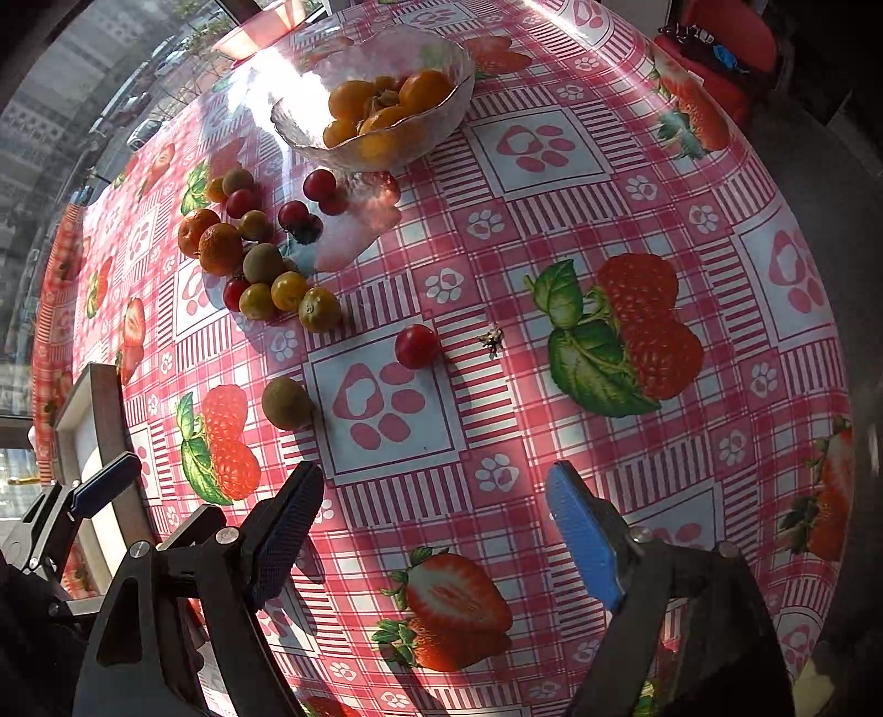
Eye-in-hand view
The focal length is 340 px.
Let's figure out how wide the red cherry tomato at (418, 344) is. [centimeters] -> 2.0 cm
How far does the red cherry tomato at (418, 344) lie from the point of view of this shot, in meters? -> 0.146 m
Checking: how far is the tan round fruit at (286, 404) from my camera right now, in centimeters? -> 15.3 cm
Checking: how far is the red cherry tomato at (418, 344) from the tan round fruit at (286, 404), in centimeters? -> 7.0 cm
